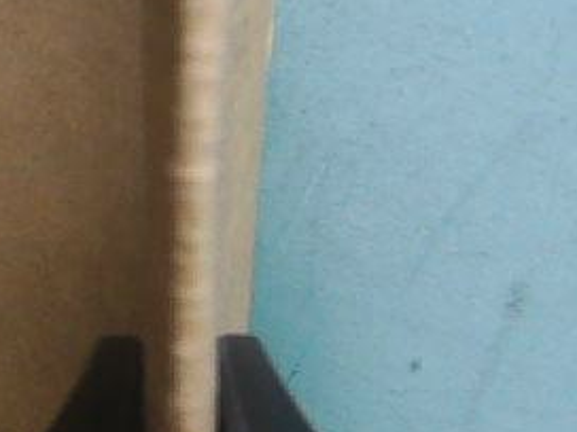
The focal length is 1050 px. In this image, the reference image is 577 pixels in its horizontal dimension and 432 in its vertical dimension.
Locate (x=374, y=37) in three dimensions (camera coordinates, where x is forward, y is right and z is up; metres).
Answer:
(0.342, 0.028, 0.058)

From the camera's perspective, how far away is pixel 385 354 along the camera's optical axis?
33.8 centimetres

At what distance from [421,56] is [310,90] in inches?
1.46

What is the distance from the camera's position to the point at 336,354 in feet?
1.104

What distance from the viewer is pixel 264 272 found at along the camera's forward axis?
0.336m

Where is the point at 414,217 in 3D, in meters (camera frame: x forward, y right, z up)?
(0.341, 0.040, 0.000)

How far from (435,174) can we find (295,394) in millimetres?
83

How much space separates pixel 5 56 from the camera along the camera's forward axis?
16.8 centimetres

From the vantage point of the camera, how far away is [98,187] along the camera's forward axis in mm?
174

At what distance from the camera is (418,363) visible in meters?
0.338

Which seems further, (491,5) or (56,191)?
(491,5)

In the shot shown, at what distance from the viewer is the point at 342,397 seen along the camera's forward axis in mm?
336

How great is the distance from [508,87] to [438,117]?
0.024 m

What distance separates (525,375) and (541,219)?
0.161 feet

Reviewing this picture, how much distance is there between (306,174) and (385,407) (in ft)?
0.250

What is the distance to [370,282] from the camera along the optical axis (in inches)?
13.33

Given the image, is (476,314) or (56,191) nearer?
(56,191)

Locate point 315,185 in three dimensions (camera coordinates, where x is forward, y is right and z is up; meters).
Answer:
(0.338, 0.008, 0.010)

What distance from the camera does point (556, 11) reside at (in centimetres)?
34.8

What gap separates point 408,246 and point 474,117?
0.153 ft
